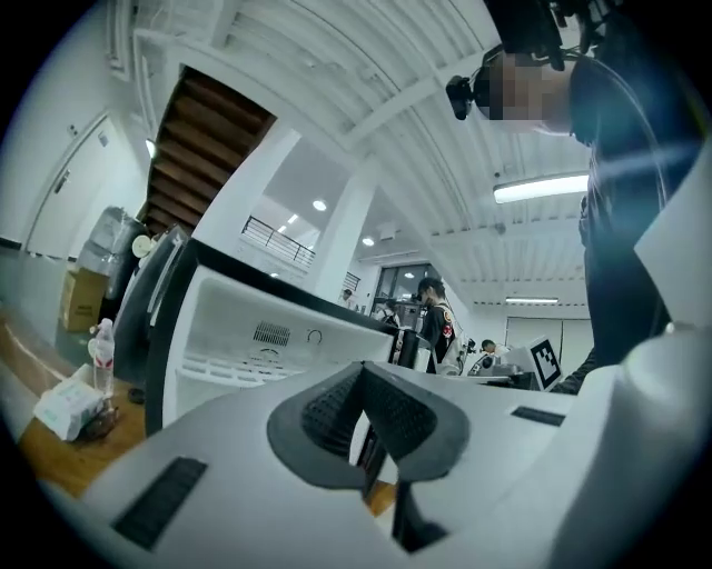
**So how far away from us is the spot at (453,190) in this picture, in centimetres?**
It's 170 cm away.

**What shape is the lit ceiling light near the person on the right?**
A long, straight bar

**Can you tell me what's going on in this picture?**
A fisheye view from a gripper shows a white indoor space with an open white compartment, a person leaning in at the right, and other people working in the background.

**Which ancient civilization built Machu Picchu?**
The Inca civilization built Machu Picchu.

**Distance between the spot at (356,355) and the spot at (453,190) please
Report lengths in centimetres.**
Approximately 214 cm.

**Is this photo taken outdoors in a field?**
No, it was taken inside a building.

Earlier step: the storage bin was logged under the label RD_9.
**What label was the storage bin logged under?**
RD_9

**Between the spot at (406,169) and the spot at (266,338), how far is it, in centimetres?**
I'd say 208 cm.

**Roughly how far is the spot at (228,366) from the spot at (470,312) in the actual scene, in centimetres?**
My estimate is 456 cm.

